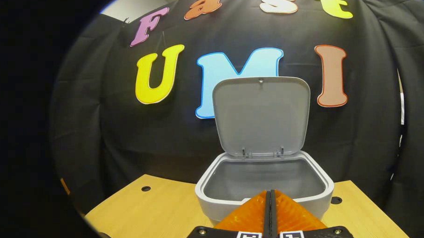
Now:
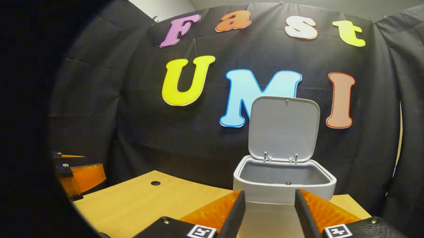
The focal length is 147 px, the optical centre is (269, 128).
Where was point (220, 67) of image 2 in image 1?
[191, 55]
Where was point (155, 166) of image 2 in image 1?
[144, 169]
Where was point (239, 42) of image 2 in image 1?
[210, 25]
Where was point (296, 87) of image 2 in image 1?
[277, 64]
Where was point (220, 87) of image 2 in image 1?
[193, 76]
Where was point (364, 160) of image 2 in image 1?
[365, 142]
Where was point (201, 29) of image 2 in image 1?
[170, 20]
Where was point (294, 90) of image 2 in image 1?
[275, 68]
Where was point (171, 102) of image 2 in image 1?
[145, 101]
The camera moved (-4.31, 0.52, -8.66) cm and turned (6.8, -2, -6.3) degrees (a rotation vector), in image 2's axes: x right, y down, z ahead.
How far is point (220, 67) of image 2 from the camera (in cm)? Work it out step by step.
In image 1: (191, 55)
Lens distortion: too large to triangulate
Depth by eye: about 61.6 cm
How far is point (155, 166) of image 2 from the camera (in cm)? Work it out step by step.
In image 1: (144, 169)
Lens distortion: too large to triangulate
Depth by eye: about 64.9 cm
